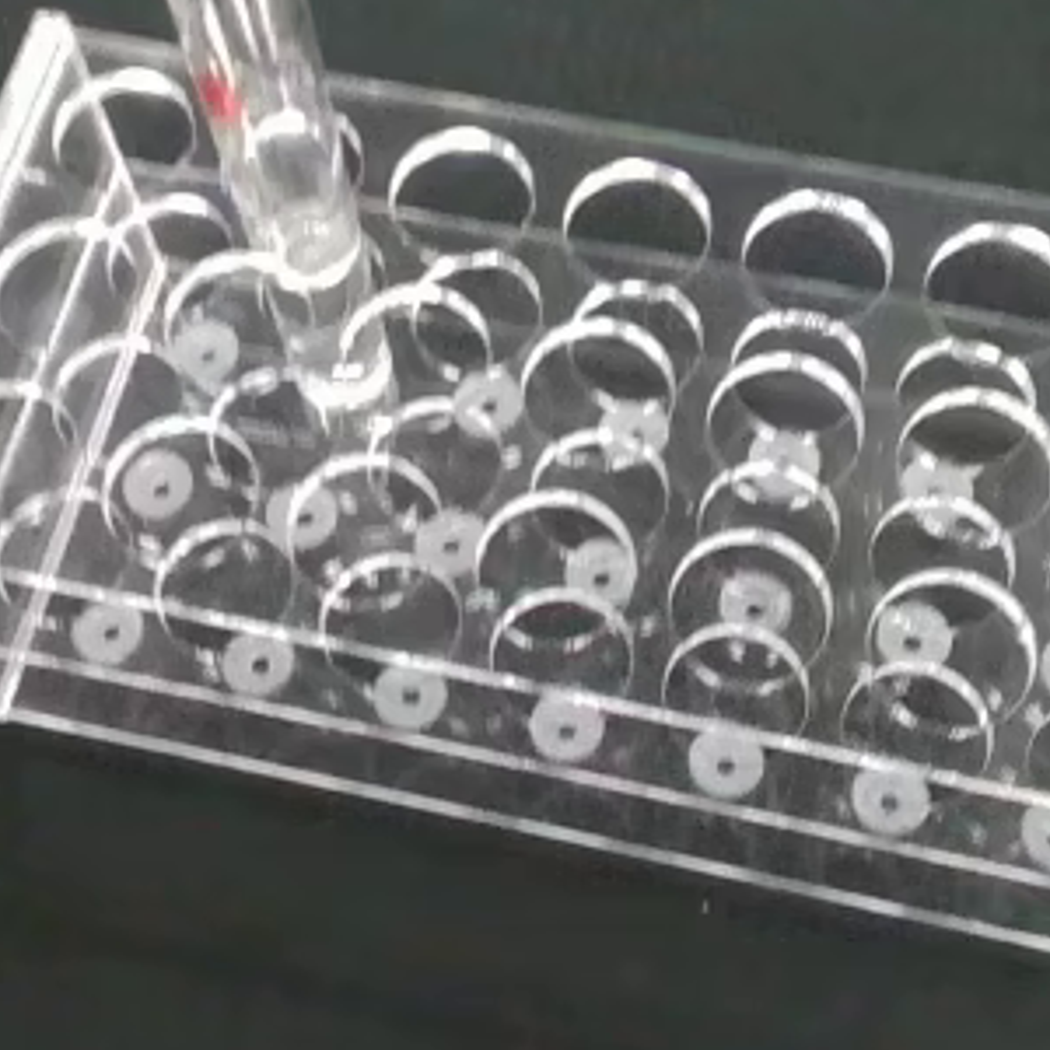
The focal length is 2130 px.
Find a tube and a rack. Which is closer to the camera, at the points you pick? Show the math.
Tube: pixel (236, 26), depth ~ 24.6 cm
Rack: pixel (848, 617), depth ~ 32.2 cm
Comparison: 24.6 < 32.2
Closer: tube
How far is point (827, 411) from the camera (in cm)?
33.6
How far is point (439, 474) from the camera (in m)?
0.34
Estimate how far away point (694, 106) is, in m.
0.37
